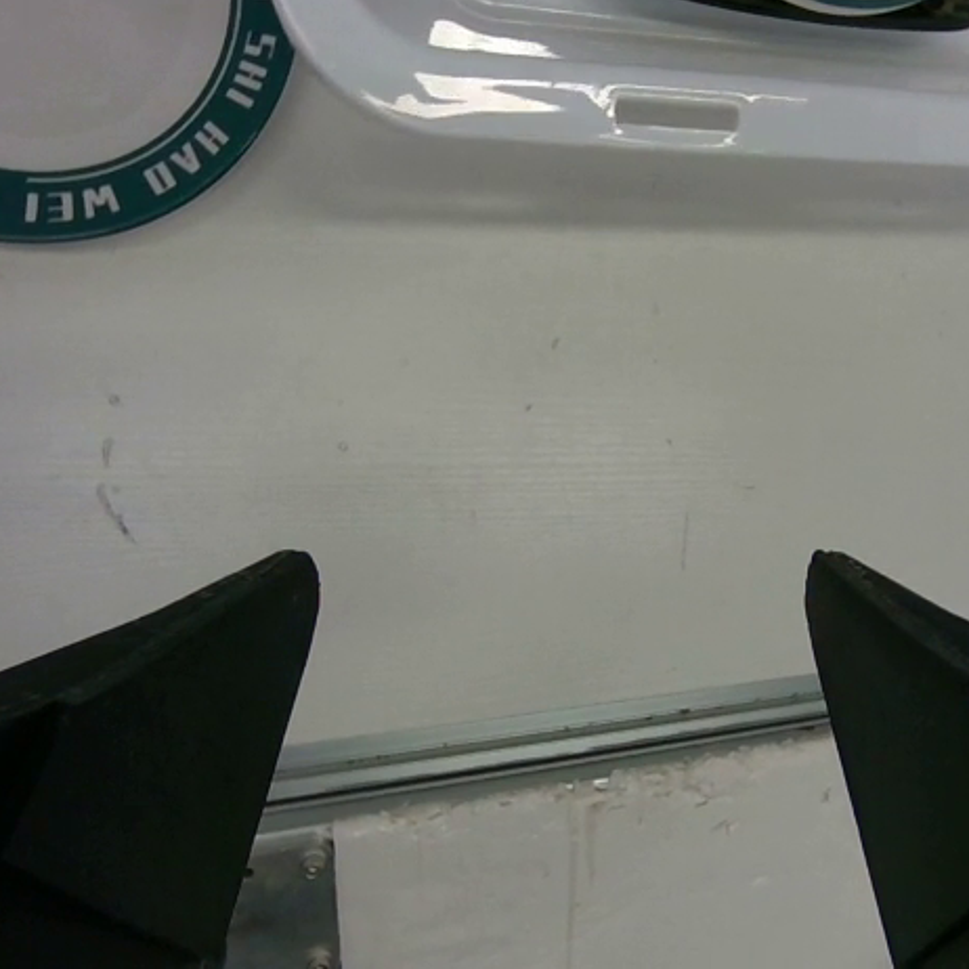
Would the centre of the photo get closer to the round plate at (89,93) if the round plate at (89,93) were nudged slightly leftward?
no
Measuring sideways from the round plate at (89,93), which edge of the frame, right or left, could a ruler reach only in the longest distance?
right
